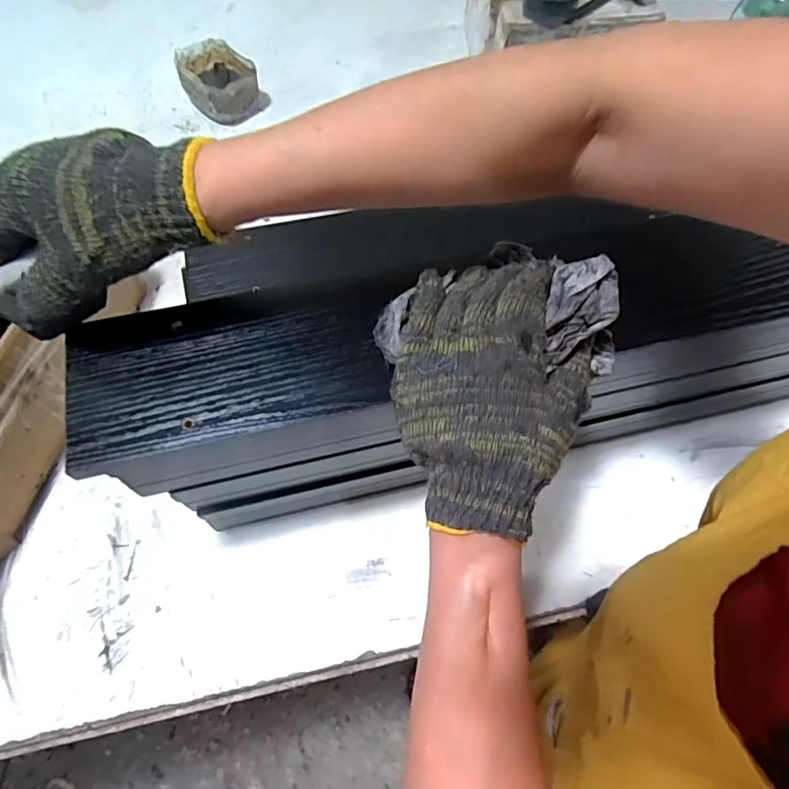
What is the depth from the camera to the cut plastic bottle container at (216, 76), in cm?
70.8
